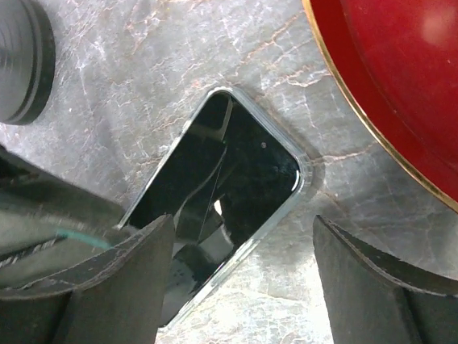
The range from the camera to the red dish at 414,53 is 12.6 centimeters.
The gap from the gripper tips to the phone at 231,176 is around 2.9 centimeters.
Compared with the fingertips, the red dish at 414,53 sits off to the side by 6.9 centimeters to the right.
